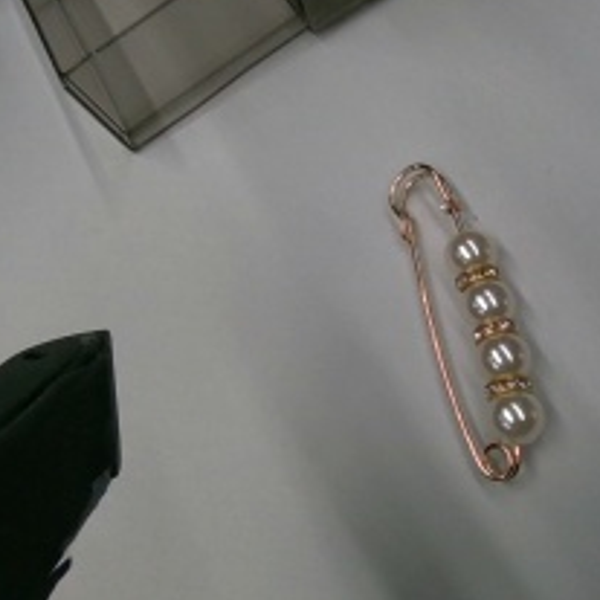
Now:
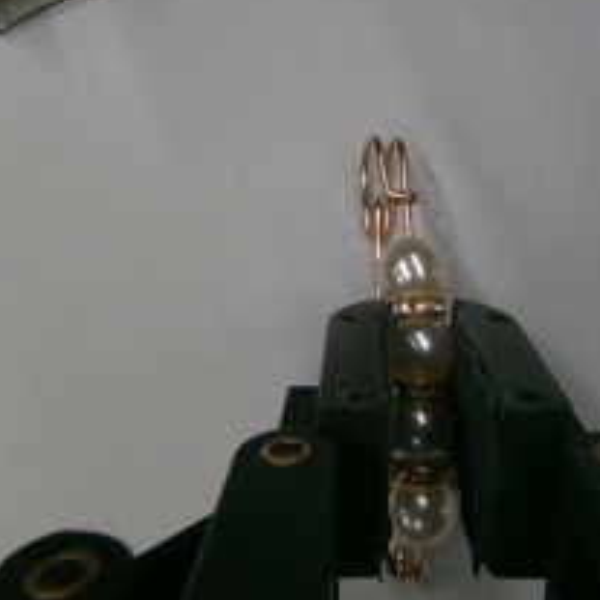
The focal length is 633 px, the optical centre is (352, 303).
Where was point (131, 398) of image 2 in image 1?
[259, 390]
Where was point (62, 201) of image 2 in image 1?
[193, 257]
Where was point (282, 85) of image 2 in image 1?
[344, 150]
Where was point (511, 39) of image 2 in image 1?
[512, 87]
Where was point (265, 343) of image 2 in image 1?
[356, 334]
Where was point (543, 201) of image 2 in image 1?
[556, 197]
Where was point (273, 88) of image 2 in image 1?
[338, 153]
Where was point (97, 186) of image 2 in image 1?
[217, 243]
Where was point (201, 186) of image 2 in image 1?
[294, 230]
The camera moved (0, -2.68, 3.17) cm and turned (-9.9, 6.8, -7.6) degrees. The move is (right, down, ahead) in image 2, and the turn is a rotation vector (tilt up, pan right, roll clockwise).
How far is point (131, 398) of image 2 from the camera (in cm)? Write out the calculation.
In image 1: (259, 390)
Lens distortion: small
Corrected for the turn = (259, 390) rotated by (9.9, -6.8, 7.6) degrees = (178, 263)
Parallax in y = 263 − 398 = -135 px
Pixels from centre = 263 − 303 = -40 px
Depth = (focal length × move down − pixels from centre × move ahead) ÷ parallax = (633 × (-2.68) − (-40) × 3.17) ÷ (-135) = (-1696.44 − (-126.8)) ÷ (-135) = -1569.64 ÷ (-135) = 11.6 cm
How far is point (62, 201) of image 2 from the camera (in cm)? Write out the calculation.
In image 1: (193, 257)
Lens distortion: small
Corrected for the turn = (193, 257) rotated by (9.9, -6.8, 7.6) degrees = (120, 113)
Parallax in y = 113 − 201 = -88 px
Pixels from centre = 113 − 303 = -190 px
Depth = (focal length × move down − pixels from centre × move ahead) ÷ parallax = (633 × (-2.68) − (-190) × 3.17) ÷ (-88) = (-1696.44 − (-602.3)) ÷ (-88) = -1094.14 ÷ (-88) = 12.4 cm
